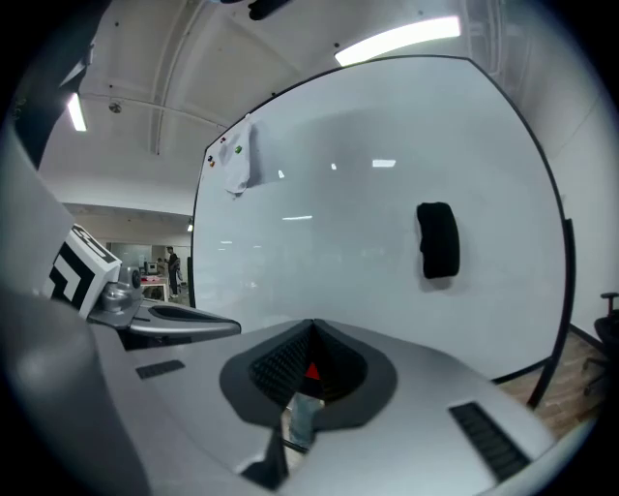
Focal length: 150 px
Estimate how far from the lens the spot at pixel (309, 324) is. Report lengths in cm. 10.0
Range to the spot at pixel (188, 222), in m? 3.060
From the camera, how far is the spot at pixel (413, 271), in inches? 8.4
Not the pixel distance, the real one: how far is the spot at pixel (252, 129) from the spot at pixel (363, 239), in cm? 54.8
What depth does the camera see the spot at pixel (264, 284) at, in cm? 34.5
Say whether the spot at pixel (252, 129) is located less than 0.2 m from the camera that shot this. no
